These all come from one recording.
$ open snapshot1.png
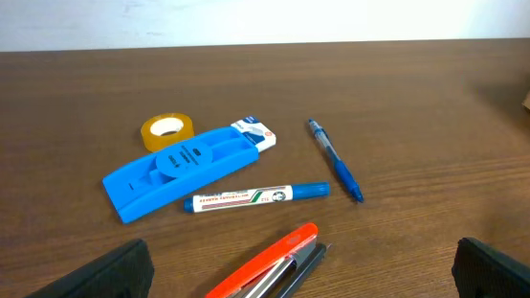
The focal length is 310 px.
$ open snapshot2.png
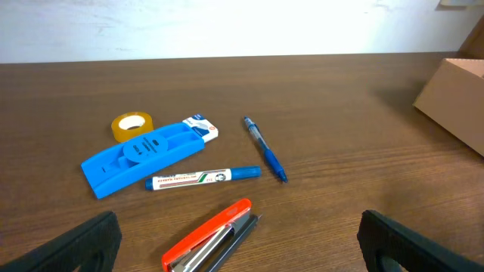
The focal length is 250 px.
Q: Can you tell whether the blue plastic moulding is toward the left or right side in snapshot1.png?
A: left
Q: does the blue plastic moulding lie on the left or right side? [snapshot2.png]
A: left
